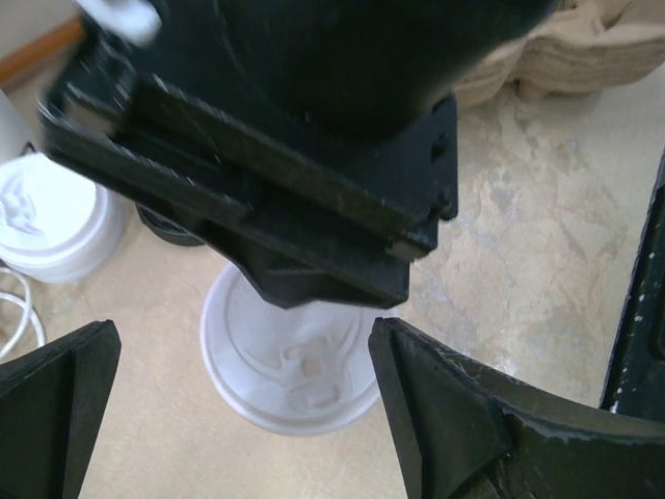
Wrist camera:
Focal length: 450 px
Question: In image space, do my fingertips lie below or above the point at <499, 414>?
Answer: above

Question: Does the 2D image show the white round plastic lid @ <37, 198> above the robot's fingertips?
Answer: yes

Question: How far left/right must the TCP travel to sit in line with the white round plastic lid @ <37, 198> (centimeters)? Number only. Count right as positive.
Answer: -15.3

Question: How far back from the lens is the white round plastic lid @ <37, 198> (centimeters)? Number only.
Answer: 30.8

